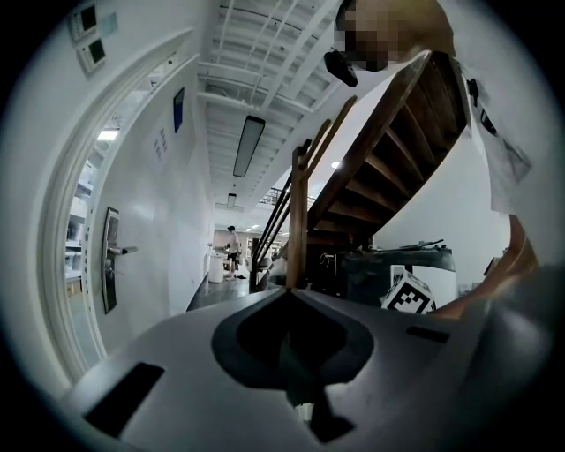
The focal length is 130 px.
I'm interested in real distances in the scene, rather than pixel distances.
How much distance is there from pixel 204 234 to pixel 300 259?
2.650 meters

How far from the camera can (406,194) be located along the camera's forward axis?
1.291m

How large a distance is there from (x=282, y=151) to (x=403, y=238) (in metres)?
2.125

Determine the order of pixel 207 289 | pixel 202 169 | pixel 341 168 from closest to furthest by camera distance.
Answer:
1. pixel 341 168
2. pixel 202 169
3. pixel 207 289

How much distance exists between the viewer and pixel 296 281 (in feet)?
4.225

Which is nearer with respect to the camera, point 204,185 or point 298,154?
point 298,154

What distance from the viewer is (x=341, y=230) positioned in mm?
1590

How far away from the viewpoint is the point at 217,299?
85.61 inches

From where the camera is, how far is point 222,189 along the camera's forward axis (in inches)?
130.23

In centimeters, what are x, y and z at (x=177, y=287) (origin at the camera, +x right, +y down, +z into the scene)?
(-120.4, 70.2, 119.0)

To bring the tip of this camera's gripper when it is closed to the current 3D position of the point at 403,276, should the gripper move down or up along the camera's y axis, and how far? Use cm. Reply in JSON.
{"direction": "down", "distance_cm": 20.7}

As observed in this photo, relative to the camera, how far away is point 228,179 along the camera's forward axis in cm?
281.7

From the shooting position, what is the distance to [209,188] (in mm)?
2789

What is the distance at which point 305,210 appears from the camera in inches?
55.80

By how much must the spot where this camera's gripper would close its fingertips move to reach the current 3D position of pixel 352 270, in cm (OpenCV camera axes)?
(42.1, 23.2, 65.2)

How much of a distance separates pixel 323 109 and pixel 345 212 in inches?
41.35

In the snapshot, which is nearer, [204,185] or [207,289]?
[204,185]

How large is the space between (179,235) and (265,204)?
393.9 centimetres

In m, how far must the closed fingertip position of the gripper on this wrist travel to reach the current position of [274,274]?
1.672

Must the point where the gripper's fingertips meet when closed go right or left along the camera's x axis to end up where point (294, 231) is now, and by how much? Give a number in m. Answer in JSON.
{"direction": "right", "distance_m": 0.095}

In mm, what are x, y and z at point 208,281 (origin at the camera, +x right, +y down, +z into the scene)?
(-2069, 1530, 3209)

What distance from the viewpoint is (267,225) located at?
93.92 inches

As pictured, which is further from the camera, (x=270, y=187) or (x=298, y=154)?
(x=270, y=187)

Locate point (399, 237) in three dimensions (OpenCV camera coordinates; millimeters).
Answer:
(1591, 174, 1505)

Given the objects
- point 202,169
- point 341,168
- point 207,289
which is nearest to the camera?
point 341,168

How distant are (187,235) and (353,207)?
2109 millimetres

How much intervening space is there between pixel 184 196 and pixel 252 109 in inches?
43.61
